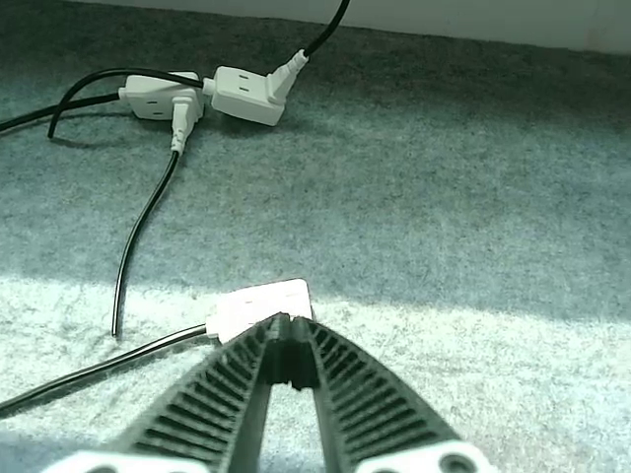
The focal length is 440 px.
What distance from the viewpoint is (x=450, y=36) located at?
0.40m

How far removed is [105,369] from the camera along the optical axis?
0.761 feet

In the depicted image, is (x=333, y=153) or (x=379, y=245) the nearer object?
(x=379, y=245)

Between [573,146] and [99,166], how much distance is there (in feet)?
1.13

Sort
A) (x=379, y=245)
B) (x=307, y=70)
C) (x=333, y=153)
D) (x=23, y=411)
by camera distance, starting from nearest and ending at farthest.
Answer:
(x=23, y=411)
(x=379, y=245)
(x=333, y=153)
(x=307, y=70)

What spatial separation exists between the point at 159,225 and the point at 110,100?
11.3 cm

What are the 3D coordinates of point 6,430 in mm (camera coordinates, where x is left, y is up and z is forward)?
(157, -95, 216)

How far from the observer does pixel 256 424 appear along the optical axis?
0.09m

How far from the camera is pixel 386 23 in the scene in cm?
39.3

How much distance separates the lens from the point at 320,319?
0.837 feet

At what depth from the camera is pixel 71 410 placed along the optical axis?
22.3 cm

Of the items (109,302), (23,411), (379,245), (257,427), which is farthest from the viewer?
(379,245)

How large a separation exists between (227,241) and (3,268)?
0.13m

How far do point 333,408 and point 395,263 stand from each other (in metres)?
0.20

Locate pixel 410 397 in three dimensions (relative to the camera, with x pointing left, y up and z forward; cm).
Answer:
(-1.6, -3.1, 8.7)

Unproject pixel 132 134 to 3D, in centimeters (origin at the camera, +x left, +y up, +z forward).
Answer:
(13.9, 7.4, 31.9)

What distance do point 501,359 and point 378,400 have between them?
0.622 ft

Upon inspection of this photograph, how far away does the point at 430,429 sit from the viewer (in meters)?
0.08

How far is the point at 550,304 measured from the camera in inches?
10.61

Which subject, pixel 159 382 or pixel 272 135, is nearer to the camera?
pixel 159 382

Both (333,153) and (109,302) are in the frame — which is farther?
(333,153)

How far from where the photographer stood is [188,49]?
0.37 meters

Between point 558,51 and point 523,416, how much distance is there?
32.4cm
